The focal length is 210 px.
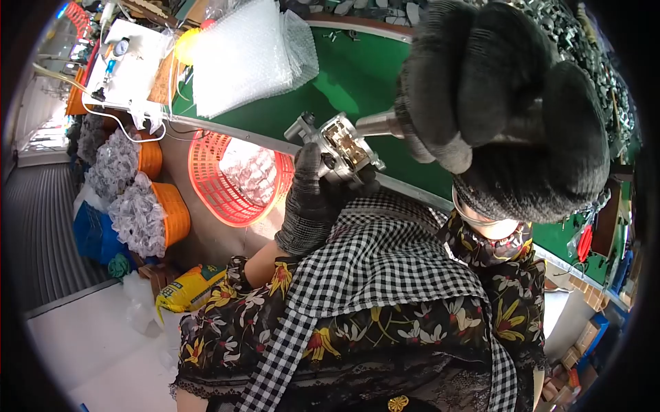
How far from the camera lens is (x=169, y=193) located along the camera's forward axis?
120.1cm

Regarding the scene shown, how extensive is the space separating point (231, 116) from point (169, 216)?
114.2 centimetres

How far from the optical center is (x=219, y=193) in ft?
3.528

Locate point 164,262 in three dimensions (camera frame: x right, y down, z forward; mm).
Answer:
(-1326, 507, 1294)

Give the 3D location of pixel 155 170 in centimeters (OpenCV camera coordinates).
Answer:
(-148.7, -26.5, 137.4)

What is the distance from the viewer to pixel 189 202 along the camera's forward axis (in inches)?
57.09

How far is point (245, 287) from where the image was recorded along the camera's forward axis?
249mm

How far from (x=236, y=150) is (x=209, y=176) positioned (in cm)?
23.1

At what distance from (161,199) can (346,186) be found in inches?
55.50

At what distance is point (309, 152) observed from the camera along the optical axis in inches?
8.41

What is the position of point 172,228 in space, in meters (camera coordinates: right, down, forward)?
(-1.045, 0.188, 1.143)

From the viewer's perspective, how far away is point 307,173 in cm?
21.1

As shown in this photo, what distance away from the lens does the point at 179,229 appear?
4.071ft

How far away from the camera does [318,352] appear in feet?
0.438

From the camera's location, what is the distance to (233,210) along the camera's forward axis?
1.033 m
